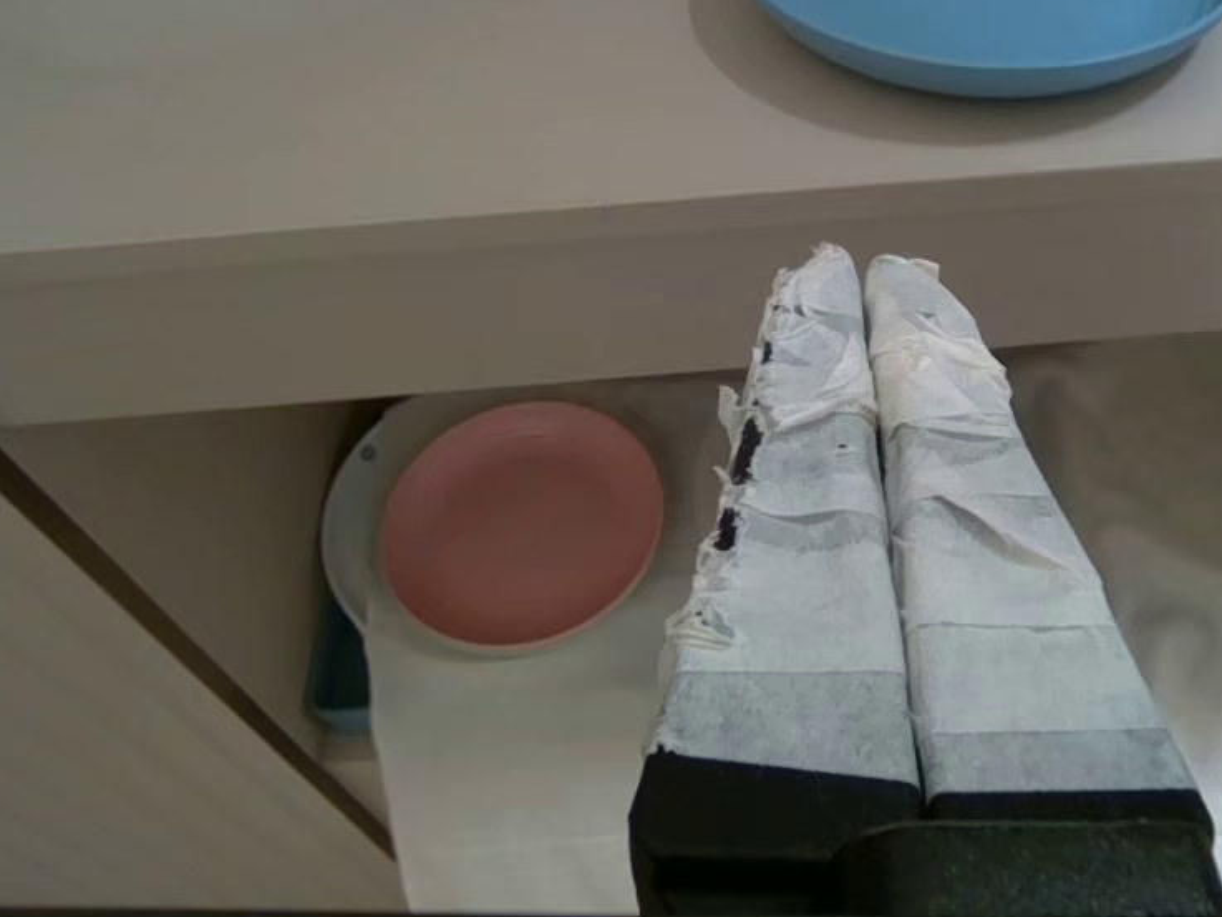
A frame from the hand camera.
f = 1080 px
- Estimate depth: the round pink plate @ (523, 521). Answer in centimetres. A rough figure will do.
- Looks like 78 cm.
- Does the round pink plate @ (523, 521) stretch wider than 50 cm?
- no
